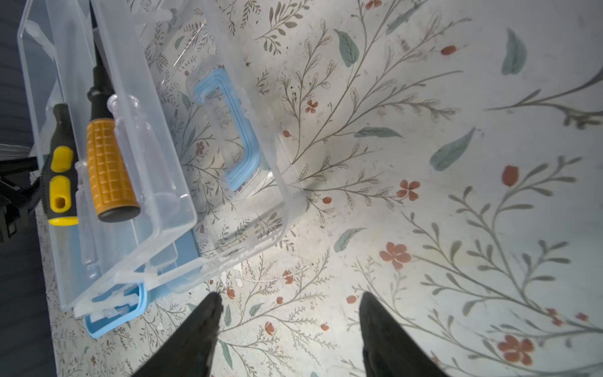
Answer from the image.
**The blue handle at column 216, row 80 is the goal; which way does the tool kit at column 122, row 210 move relative to the camera: farther or closer?**
farther

**As the picture shows it, must the tool kit at column 122, row 210 be moved right or left so that it lines up with the unmoving gripper?**
right

**In image terms, is the needed movement of the blue handle at column 216, row 80 to the left or to the right to align it with the gripper?**
right

**Which way, up or down in the image, would the tool kit at column 122, row 210 have to slide to end up at the blue handle at column 216, row 80?**
up

